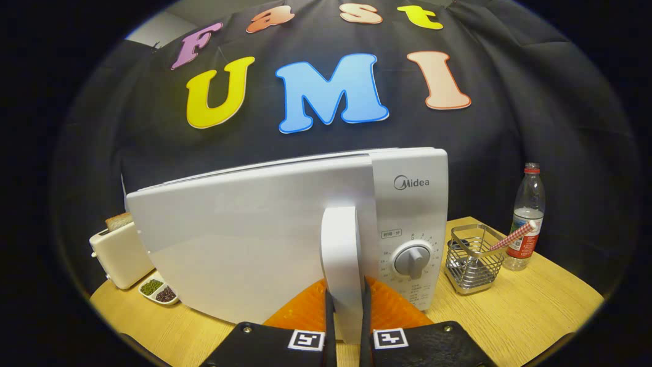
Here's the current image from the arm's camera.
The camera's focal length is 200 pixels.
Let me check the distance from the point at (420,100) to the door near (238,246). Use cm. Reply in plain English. In the real scene, the point at (420,100) and the door near (238,246) are separated by 62.9 cm, point to point.
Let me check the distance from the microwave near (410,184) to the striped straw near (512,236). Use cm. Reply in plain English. In the real scene, the microwave near (410,184) and the striped straw near (512,236) are separated by 17.2 cm, point to point.
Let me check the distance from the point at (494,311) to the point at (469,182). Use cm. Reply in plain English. In the real scene, the point at (494,311) and the point at (469,182) are separated by 44.0 cm, point to point.
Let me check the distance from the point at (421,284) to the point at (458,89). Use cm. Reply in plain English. In the real scene, the point at (421,284) and the point at (458,89) are separated by 66.2 cm, point to point.
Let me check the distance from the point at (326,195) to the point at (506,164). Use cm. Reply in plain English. In the real scene, the point at (326,195) and the point at (506,164) are separated by 63.3 cm, point to point.
